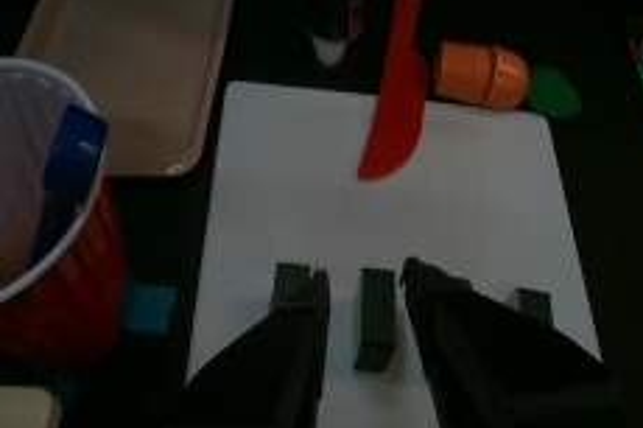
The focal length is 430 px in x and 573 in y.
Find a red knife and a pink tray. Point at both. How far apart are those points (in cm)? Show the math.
Red knife: at (392, 102), depth ≈ 33.7 cm
Pink tray: at (141, 23), depth ≈ 34.2 cm
Offset in the image plane ≈ 20.6 cm
Depth offset = 34.2 - 33.7 = 0.5 cm
Straight-line distance = √(offset in the image plane² + depth offset²) = √(20.6² + 0.5²) = 20.6 cm
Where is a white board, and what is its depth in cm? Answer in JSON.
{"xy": [476, 205], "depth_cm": 31.2}
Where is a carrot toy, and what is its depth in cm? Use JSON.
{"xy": [482, 74], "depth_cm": 33.2}
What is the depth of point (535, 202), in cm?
31.9
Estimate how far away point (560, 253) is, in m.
0.306
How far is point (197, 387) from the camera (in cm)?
8.0
